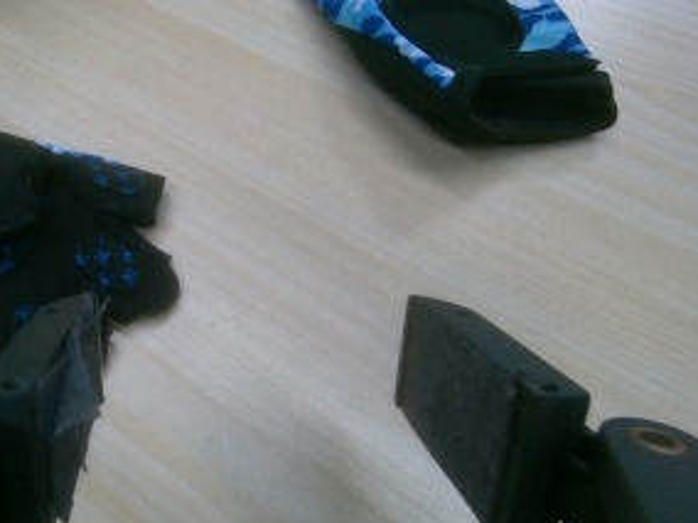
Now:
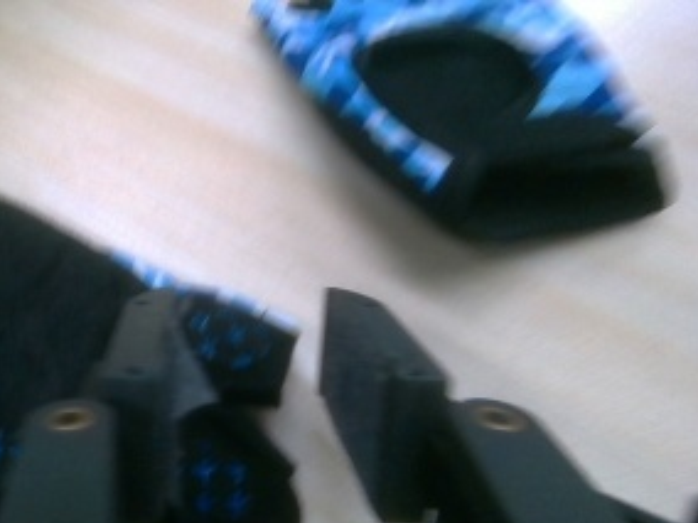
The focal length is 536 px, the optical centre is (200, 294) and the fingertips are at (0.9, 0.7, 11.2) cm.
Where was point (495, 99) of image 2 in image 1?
[489, 41]
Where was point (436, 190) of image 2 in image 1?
[449, 87]
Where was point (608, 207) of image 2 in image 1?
[567, 124]
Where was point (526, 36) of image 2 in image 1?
out of view
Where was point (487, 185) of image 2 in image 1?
[485, 91]
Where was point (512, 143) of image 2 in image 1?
[505, 65]
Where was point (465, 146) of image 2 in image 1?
[469, 65]
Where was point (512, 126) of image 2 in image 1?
[504, 55]
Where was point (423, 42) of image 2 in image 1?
out of view
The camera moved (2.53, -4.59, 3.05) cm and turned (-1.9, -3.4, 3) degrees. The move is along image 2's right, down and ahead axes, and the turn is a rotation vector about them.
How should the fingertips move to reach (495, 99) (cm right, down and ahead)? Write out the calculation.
Same point in image 1: (489, 41)
Lens distortion: small
With the camera's turn undone = (489, 41) rotated by (1.9, 3.4, -3) degrees = (522, -7)
Disparity in y = -7 - 99 = -106 px
Pixels from centre = -7 - 294 = -301 px
Depth = (focal length * move down - pixels from centre * move ahead) / disparity = (536 * (-4.59) - (-301) * 3.05) / (-106) = (-2460.24 - (-918.05)) / (-106) = -1542.19 / (-106) = 14.5 cm
Right of the camera = (x - centre x) * depth / focal length = (495 - 200) * 14.5 / 536 = 8.0 cm
Down from the camera = (y - centre y) * depth / focal length = (99 - 294) * 14.5 / 536 = -5.3 cm
From the fingertips = (right, down, depth) - fingertips = (8.0, -5.3, 14.5) - (0.9, 0.7, 11.2) = (7.1, -6.0, 3.3) cm
Is that point where the fingertips would close? no
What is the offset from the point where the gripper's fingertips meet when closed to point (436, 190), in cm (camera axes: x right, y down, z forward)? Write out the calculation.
Same point in image 1: (449, 87)
Lens distortion: small
With the camera's turn undone = (449, 87) rotated by (1.9, 3.4, -3) degrees = (480, 45)
Disparity in y = 45 - 190 = -145 px
Pixels from centre = 45 - 294 = -249 px
Depth = (focal length * move down - pixels from centre * move ahead) / disparity = (536 * (-4.59) - (-249) * 3.05) / (-145) = (-2460.24 - (-759.45)) / (-145) = -1700.79 / (-145) = 11.7 cm
Right of the camera = (x - centre x) * depth / focal length = (436 - 200) * 11.7 / 536 = 5.2 cm
Down from the camera = (y - centre y) * depth / focal length = (190 - 294) * 11.7 / 536 = -2.3 cm
From the fingertips = (right, down, depth) - fingertips = (5.2, -2.3, 11.7) - (0.9, 0.7, 11.2) = (4.3, -3.0, 0.5) cm
Is that point where the fingertips would close? no
